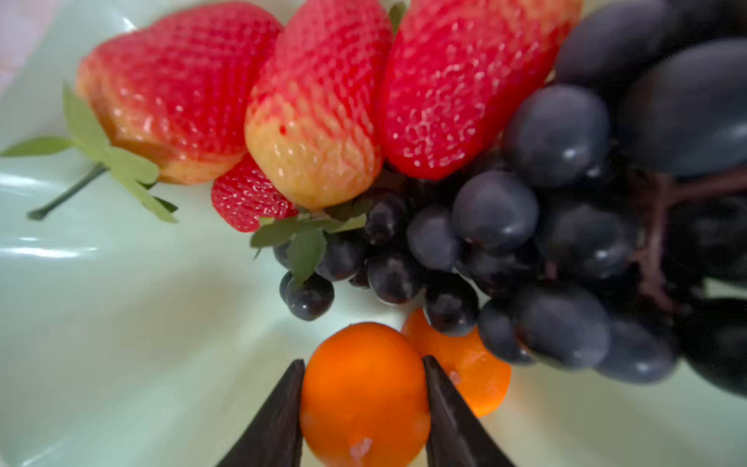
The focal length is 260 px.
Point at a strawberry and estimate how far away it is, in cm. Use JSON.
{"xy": [312, 146], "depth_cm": 6.4}
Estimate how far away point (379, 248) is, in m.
0.086
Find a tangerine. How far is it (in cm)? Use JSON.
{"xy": [364, 393], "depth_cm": 7.4}
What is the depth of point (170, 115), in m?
0.065
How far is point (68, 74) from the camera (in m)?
0.075
